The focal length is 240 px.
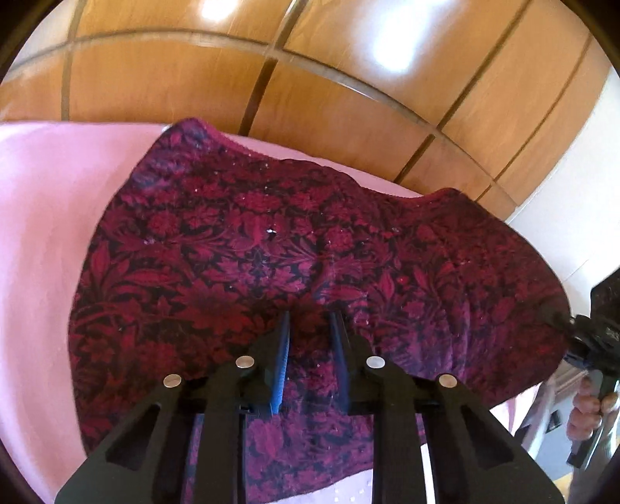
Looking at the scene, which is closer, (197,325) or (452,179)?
(197,325)

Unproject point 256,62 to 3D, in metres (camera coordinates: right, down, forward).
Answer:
(-0.086, -0.312, 0.276)

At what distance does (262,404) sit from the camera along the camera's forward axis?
6.6 centimetres

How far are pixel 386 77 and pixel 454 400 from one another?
48.0 cm

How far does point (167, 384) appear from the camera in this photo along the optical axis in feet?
0.219

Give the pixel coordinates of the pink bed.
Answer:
(43, 240)

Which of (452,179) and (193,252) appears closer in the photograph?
(193,252)

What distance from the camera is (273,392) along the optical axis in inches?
2.84

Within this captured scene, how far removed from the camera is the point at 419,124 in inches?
16.85

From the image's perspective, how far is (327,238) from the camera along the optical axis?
17.8 cm

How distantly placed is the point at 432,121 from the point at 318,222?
45.7cm

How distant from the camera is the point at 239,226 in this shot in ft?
0.535

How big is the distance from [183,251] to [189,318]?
4.6cm

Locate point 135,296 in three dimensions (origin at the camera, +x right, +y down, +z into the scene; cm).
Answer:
(-10.0, 2.2, 10.8)

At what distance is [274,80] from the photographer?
31.0 centimetres

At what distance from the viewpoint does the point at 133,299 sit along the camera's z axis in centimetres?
10.7

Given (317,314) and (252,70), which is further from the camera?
(252,70)

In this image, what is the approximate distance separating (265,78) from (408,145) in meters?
0.346
